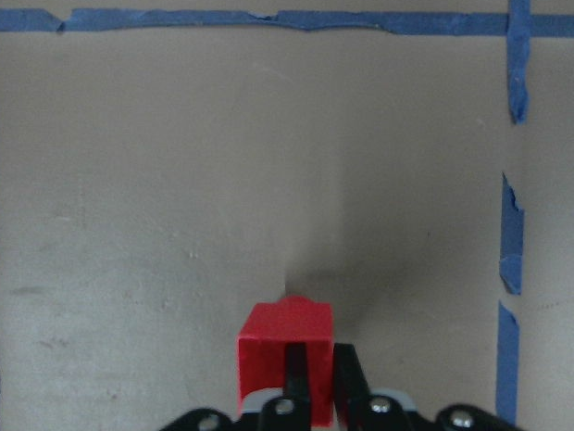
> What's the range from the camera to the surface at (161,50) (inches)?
7.3 in.
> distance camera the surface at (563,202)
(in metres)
0.191 m.
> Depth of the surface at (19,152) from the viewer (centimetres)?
18.9 cm.
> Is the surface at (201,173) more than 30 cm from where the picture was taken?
Nope.
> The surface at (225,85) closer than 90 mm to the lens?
Nope.
